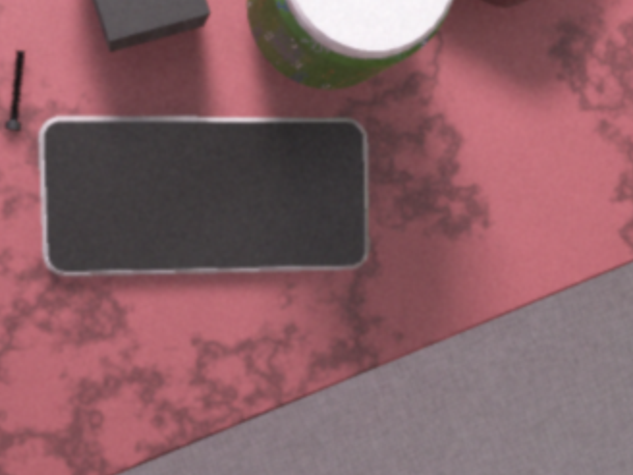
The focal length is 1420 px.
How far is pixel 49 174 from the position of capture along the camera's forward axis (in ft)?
2.34

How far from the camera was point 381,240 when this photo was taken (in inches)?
29.31

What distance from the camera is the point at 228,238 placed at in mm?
725

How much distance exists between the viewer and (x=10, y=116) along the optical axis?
714 millimetres

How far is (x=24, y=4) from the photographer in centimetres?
71.9

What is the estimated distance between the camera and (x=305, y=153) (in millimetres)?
730

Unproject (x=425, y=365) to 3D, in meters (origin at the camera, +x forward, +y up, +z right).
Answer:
(1.550, -0.140, 0.119)

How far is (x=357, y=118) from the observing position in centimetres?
74.2

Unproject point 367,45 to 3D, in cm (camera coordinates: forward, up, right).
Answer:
(60.9, 8.1, 2.2)

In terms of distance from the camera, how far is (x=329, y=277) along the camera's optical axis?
2.430 feet
